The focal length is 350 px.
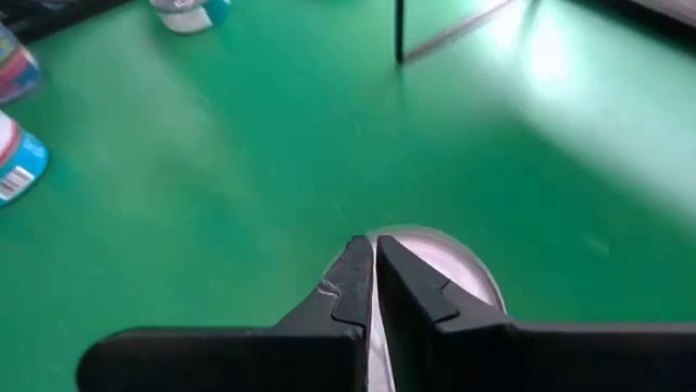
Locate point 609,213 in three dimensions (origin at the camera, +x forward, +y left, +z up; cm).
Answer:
(23.7, -17.9, -1.4)

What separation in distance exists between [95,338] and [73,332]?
1.8cm

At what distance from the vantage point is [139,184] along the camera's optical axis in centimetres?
30.4

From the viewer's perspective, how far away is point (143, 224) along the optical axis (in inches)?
11.07

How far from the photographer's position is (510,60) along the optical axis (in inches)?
12.92

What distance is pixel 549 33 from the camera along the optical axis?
0.341m

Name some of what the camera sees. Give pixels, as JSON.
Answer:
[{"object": "silver-topped can", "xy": [446, 267]}]

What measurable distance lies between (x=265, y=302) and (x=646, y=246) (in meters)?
0.248

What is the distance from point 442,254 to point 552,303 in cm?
7.0

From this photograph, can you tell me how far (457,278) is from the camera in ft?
0.730

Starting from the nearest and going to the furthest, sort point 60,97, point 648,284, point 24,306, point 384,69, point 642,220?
point 648,284
point 642,220
point 24,306
point 384,69
point 60,97

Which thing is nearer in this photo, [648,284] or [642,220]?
[648,284]

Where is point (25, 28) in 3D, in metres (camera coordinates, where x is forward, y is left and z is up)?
(0.445, 0.406, 0.209)

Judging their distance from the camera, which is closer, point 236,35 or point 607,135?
point 607,135

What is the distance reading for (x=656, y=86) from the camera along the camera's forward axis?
0.289 metres

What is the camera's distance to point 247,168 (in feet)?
0.980

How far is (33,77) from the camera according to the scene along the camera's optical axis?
393 mm

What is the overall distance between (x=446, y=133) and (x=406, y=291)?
24.1cm
